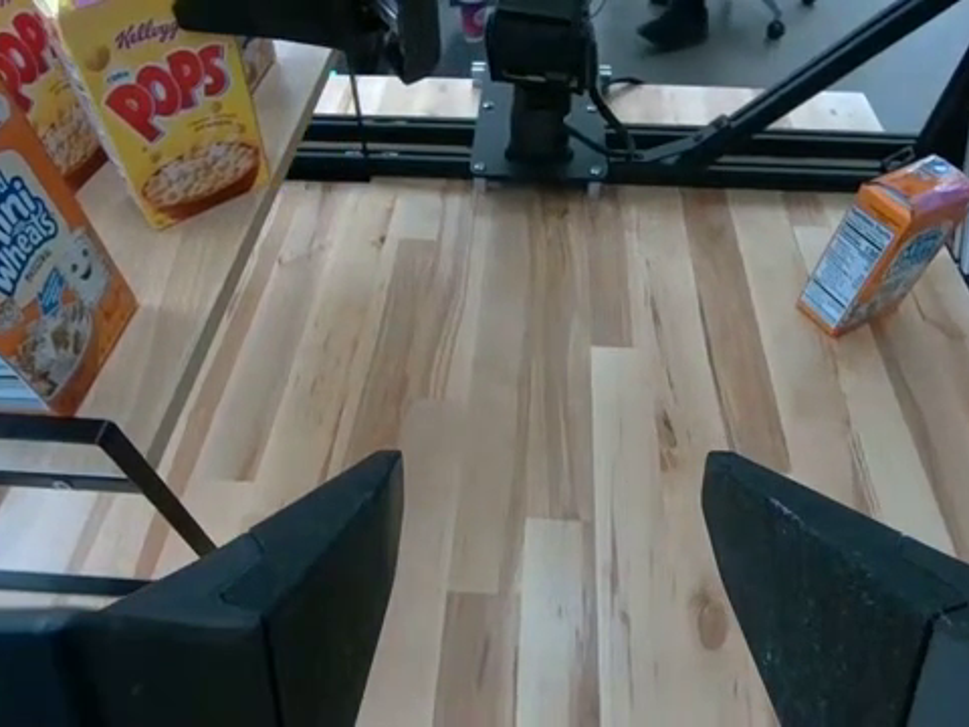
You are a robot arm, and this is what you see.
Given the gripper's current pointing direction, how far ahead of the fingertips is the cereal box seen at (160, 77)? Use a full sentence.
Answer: The remaining forward travel before the fingers are even with the cereal box seen at (160, 77) is 24.5 centimeters.
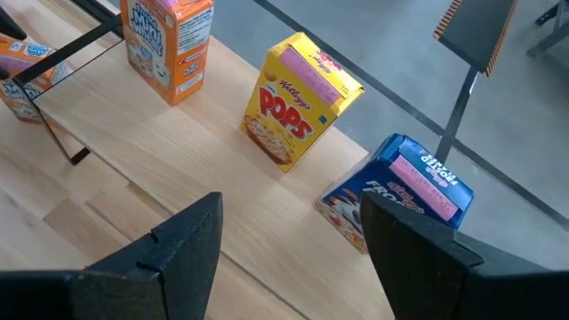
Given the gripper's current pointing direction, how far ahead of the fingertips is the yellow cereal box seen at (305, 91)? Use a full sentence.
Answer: The remaining forward travel before the fingers are even with the yellow cereal box seen at (305, 91) is 14.6 centimeters.
